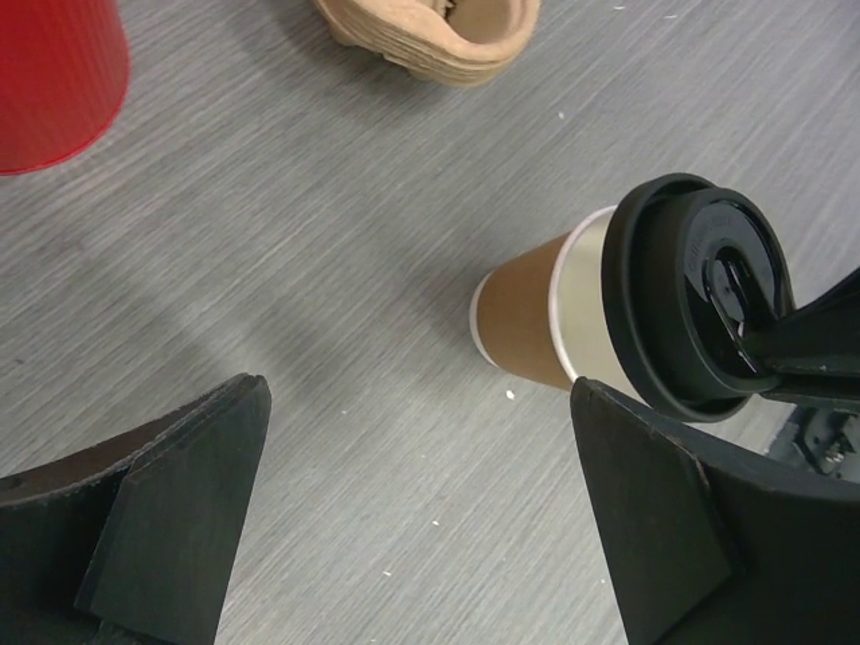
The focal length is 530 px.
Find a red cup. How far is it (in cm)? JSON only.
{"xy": [63, 47], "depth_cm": 15.8}
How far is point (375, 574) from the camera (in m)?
0.264
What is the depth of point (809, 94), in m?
0.432
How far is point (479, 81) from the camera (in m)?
0.245
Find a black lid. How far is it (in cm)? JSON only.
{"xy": [694, 269], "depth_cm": 16.6}
